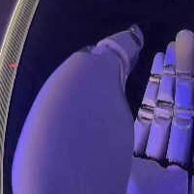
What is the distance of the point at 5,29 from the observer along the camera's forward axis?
114.9 cm

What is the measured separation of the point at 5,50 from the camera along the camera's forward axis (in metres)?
1.186

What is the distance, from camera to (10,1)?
1.131 m

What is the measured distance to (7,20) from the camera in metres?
1.151

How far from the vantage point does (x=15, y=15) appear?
3.983ft
